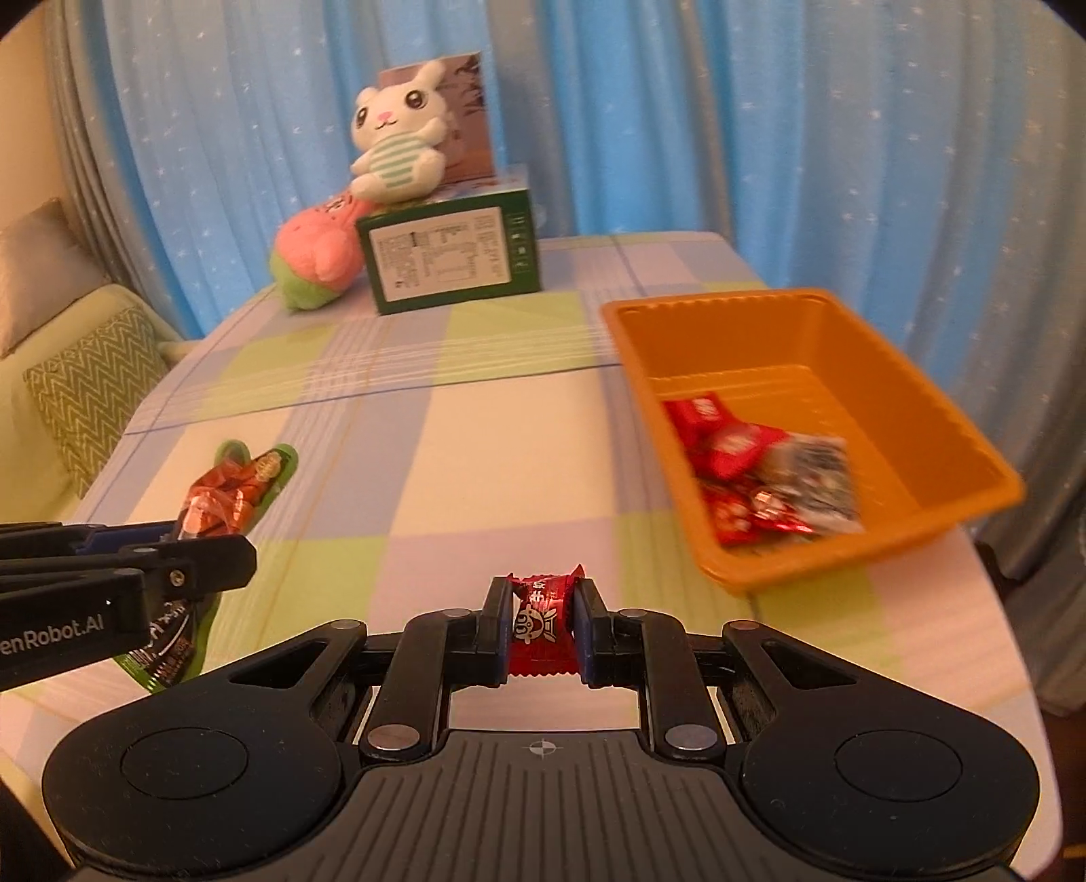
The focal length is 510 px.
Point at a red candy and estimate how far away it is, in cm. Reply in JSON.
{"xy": [541, 647], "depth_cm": 12.3}
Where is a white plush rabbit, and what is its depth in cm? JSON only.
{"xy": [398, 127], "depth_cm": 48.1}
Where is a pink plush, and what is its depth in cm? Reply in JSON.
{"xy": [318, 258], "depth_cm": 57.5}
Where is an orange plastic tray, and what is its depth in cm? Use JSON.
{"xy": [789, 359], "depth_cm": 41.6}
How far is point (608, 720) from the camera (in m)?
0.22
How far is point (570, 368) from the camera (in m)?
0.45
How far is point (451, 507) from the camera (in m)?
0.34
